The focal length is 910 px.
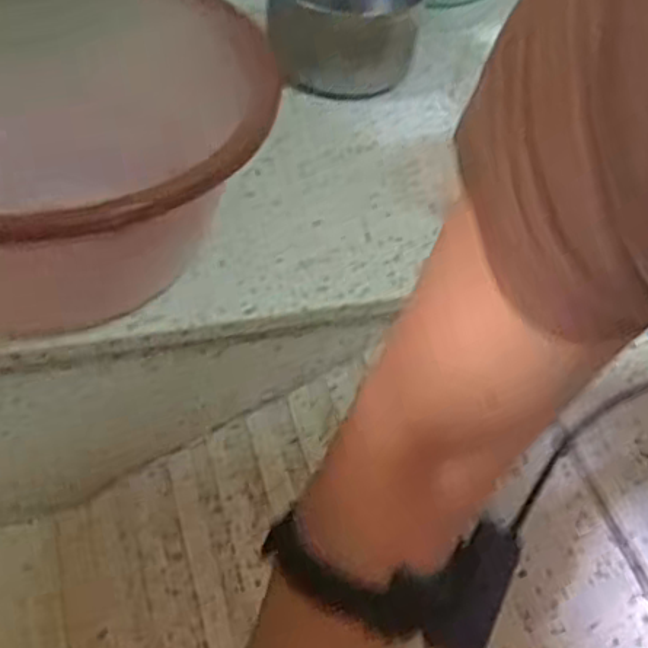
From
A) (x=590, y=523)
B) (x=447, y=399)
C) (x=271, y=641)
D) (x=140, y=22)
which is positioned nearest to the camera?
(x=447, y=399)

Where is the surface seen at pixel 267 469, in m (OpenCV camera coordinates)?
(-0.040, 0.103, 0.645)

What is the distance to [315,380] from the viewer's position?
2.165 ft

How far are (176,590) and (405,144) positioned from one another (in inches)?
15.26

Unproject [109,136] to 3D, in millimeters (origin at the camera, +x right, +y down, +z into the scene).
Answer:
(-173, -152, 734)

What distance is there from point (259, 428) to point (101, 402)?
0.378ft

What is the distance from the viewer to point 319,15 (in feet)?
2.512

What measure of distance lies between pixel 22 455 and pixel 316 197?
0.283m

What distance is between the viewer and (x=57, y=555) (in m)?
0.667

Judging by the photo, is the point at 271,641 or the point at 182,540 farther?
the point at 182,540

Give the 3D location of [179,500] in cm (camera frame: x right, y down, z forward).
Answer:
(-10.5, 12.9, 66.6)

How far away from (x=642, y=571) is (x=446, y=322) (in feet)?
0.779

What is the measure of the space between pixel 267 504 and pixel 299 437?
5.2 cm

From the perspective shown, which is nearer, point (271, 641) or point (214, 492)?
point (271, 641)

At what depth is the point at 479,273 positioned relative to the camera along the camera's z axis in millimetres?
340

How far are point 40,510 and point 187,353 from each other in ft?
0.598

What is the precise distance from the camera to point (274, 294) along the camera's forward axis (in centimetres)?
61.3

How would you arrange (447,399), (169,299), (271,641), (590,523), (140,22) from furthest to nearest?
(140,22), (169,299), (590,523), (271,641), (447,399)

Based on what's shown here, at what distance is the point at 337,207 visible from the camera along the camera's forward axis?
26.86 inches

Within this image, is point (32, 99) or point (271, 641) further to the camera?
point (32, 99)

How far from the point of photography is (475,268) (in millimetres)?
341

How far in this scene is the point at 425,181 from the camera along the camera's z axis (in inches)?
27.99

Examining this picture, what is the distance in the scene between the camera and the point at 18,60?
678 millimetres
